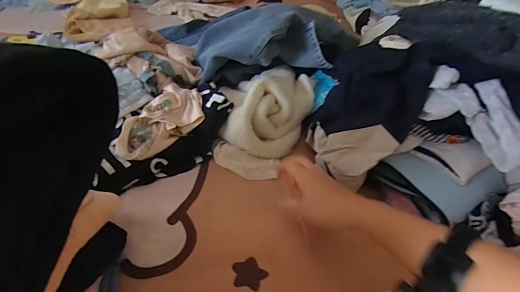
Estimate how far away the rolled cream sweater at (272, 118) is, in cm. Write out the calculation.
Opposite edges: (219, 90), (313, 90)
Physical size: about 18.5 cm
Size in the image = 313 - 219 = 94 px
Focal length: about 340 px
Depth = focal length * physical size / size in the image = 340 * 18.5 / 94 = 66.9 cm
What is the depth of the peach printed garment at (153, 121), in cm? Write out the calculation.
Opposite edges: (118, 157), (198, 92)
Physical size: about 17.6 cm
Size in the image = sqrt((198 - 118)^2 + (157 - 92)^2) = 103 px
Depth = focal length * physical size / size in the image = 340 * 17.6 / 103 = 58.1 cm
